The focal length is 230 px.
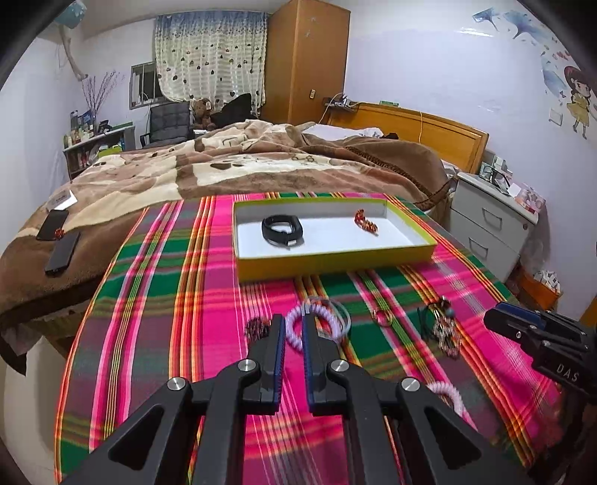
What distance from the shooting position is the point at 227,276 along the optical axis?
0.252 metres

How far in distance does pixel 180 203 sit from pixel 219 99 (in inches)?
95.17

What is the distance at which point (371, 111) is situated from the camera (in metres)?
1.475

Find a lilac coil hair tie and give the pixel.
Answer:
(315, 323)

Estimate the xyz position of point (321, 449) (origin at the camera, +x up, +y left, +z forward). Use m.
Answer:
(-0.130, -0.017, 0.117)

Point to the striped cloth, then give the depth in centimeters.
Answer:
[157, 299], 21.1 centimeters

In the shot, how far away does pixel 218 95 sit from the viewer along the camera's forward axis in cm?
196.4

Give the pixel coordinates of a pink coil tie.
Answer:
(453, 394)

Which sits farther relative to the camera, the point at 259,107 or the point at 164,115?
the point at 259,107

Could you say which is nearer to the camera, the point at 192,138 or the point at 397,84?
the point at 397,84

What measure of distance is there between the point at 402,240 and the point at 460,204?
69.7 cm

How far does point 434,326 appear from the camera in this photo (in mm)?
208

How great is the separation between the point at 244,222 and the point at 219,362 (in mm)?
233

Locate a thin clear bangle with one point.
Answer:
(341,312)

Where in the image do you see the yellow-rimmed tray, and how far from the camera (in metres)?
[336, 263], 0.260 metres

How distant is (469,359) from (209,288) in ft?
0.953

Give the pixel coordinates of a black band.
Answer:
(283,231)

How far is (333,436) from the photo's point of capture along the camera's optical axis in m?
0.126

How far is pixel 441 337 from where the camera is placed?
192 mm

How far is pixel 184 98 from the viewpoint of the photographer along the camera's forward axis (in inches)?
69.38

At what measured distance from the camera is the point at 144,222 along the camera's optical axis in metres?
0.333

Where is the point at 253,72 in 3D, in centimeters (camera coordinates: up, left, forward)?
(212.2, 47.8, 190.7)

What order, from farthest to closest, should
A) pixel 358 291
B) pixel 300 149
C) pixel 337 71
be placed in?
pixel 337 71, pixel 300 149, pixel 358 291
